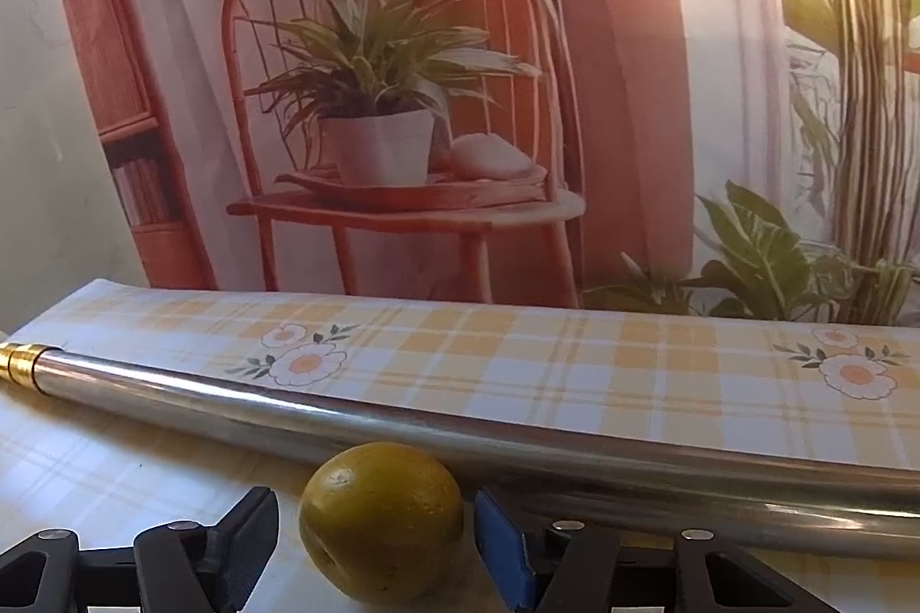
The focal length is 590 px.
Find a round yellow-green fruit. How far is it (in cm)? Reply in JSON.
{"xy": [381, 519], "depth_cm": 14.9}
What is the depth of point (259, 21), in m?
0.593
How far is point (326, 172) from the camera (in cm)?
67.4
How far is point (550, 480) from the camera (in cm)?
16.9
